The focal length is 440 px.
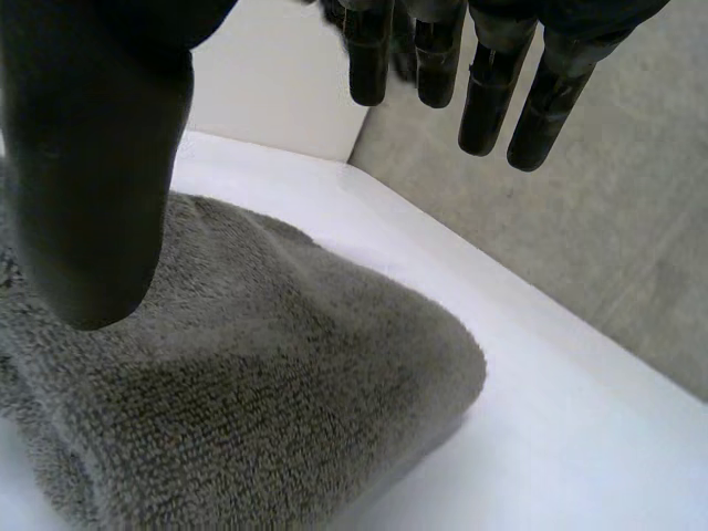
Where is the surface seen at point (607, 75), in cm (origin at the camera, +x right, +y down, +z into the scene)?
(34.5, -24.9, 57.7)

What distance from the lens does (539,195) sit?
2.109 ft

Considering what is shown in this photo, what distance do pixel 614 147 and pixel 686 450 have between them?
37.2cm

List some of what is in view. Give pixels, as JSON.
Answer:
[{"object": "towel", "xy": [253, 410]}]

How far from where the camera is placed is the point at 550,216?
63.2cm

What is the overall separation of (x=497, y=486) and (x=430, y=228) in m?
0.481

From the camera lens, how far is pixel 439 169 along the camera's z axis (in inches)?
30.31

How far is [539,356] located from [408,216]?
0.346m

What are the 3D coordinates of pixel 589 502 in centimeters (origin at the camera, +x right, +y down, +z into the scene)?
(16.1, 16.3, 29.1)

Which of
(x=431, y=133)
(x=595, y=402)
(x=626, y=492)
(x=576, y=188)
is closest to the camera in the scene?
(x=626, y=492)

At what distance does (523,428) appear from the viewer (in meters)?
0.333

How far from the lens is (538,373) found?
0.417m

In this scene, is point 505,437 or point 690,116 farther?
point 690,116

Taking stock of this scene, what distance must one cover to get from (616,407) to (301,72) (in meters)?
0.657

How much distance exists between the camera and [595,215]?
0.588 meters

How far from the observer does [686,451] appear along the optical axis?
0.393 metres

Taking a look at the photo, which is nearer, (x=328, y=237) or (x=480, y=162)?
(x=328, y=237)

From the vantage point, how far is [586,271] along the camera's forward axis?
596 millimetres
